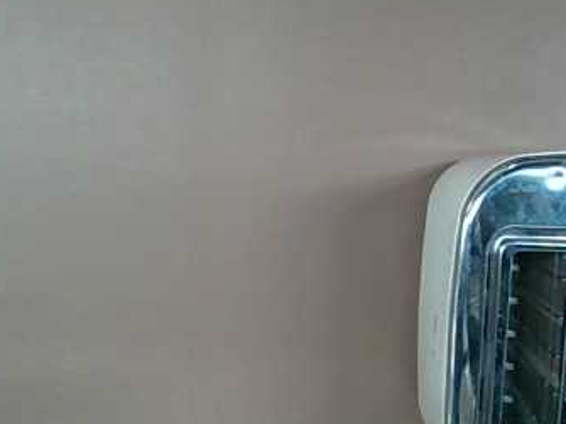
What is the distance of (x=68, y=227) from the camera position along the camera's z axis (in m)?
0.58

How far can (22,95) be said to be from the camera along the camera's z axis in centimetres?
57.1

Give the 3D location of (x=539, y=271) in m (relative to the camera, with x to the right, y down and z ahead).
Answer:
(0.165, 0.037, 0.403)

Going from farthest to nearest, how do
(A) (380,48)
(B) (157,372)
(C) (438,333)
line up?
1. (B) (157,372)
2. (A) (380,48)
3. (C) (438,333)

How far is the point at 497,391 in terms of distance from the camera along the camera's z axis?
0.38 meters

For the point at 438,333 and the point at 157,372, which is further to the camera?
the point at 157,372

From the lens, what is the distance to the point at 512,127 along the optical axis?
0.54 m

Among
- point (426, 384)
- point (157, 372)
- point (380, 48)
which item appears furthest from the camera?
point (157, 372)

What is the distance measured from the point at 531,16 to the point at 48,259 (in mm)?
451

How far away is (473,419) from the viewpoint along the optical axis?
1.257 feet

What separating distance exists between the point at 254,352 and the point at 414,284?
0.15 meters

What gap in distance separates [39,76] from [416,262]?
13.56 inches

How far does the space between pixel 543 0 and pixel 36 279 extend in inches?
19.00

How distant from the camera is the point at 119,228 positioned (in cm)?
57.3

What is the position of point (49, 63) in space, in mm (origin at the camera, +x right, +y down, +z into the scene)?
(-185, -118, 567)

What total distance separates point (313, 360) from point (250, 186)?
0.16 meters

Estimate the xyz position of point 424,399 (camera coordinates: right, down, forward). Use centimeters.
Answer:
(11.5, 15.2, 51.0)

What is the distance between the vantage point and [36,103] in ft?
1.87

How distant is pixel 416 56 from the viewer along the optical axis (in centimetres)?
54.1

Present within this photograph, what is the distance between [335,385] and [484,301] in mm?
229

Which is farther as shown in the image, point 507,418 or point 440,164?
point 440,164

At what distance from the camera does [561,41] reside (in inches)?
20.82
